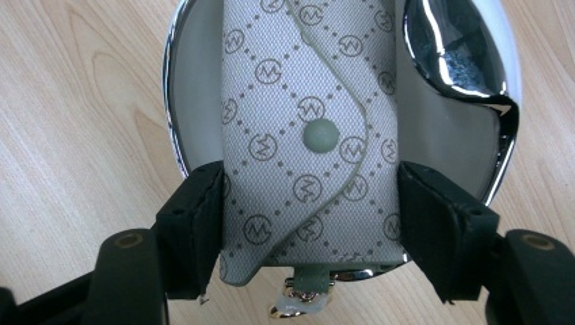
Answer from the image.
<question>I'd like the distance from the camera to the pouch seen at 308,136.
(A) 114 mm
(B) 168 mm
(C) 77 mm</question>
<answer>(C)</answer>
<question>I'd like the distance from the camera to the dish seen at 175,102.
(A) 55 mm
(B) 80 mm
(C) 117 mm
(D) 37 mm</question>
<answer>(C)</answer>
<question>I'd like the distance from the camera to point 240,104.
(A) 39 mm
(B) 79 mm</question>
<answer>(B)</answer>
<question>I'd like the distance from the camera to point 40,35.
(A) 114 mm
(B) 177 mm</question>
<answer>(B)</answer>
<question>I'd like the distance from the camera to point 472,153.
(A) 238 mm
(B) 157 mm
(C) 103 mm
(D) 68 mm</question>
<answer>(C)</answer>
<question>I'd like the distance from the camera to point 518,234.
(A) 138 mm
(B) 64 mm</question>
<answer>(B)</answer>
